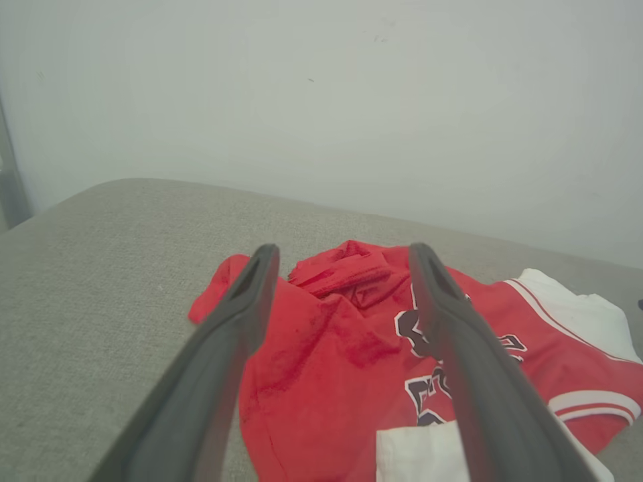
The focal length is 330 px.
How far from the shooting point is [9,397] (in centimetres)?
21.1

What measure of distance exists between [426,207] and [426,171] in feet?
0.268

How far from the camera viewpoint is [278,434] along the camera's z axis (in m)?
0.202

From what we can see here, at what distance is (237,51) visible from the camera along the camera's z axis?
0.589m

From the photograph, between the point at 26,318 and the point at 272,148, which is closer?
the point at 26,318

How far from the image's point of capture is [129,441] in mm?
55

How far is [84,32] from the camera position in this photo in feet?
1.955

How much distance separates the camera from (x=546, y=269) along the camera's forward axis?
0.423 m

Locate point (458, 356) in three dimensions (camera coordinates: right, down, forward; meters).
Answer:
(0.029, 0.024, 0.067)

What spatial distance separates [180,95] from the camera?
2.089ft

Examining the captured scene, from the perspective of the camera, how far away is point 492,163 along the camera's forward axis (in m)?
0.643

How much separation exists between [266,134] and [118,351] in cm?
50.6

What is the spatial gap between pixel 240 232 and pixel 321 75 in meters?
0.367

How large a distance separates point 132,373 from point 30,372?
0.208ft

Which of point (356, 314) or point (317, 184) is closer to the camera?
point (356, 314)

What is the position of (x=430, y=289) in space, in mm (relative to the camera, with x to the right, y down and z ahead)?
(28, 12, 83)

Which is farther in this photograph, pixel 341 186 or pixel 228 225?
pixel 341 186

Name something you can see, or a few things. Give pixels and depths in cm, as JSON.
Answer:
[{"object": "red cloth", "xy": [330, 355], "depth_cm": 24.0}]
